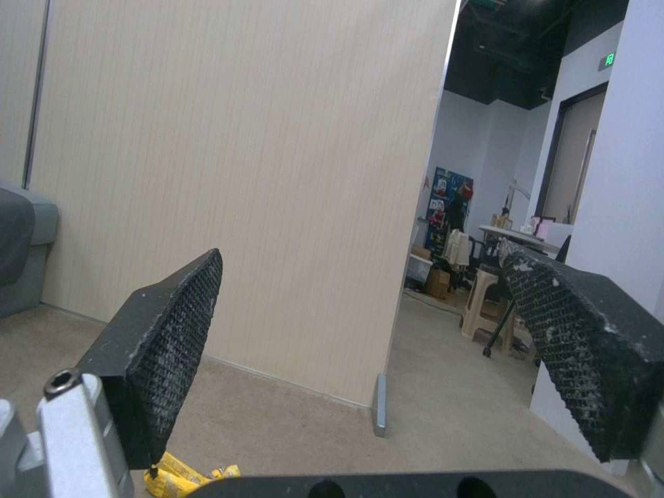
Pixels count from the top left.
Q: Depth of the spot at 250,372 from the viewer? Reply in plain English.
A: The spot at 250,372 sits 121.8 centimetres from the camera.
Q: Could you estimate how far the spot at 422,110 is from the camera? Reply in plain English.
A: The z-distance from the camera to the spot at 422,110 is 101.5 centimetres.
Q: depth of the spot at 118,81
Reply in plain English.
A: Seen from the camera, the spot at 118,81 lies at a depth of 101.9 centimetres.
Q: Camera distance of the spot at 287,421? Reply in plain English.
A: Along the camera's viewing axis, the spot at 287,421 is 103.2 centimetres out.
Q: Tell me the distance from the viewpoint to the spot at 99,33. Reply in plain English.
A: From the look of it, the spot at 99,33 is 99.0 centimetres from the camera.
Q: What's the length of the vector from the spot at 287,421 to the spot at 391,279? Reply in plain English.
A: From the spot at 287,421 to the spot at 391,279 it is 46.9 centimetres.
